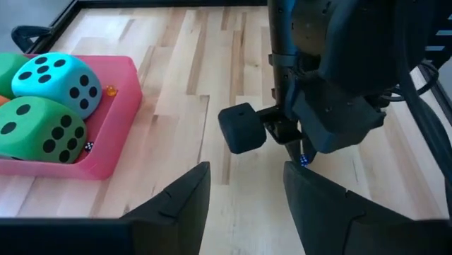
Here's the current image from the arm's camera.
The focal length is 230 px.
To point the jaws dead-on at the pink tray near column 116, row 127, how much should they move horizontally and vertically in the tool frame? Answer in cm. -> The alignment correction needed for the pink tray near column 116, row 127 in gripper coordinates is 16.5 centimetres to the left and 5.0 centimetres down.
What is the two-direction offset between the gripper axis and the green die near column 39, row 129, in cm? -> The in-plane displacement from the gripper axis to the green die near column 39, row 129 amounts to 23.4 centimetres to the left and 3.5 centimetres down.
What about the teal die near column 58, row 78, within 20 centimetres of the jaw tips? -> No
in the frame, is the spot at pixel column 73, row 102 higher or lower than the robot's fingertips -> The spot at pixel column 73, row 102 is higher in the frame.
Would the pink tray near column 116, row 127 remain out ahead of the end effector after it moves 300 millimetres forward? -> No
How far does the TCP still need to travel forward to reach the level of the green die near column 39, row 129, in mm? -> 154 millimetres in the pointing direction.
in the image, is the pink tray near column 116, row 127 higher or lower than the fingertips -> The pink tray near column 116, row 127 is higher in the image.
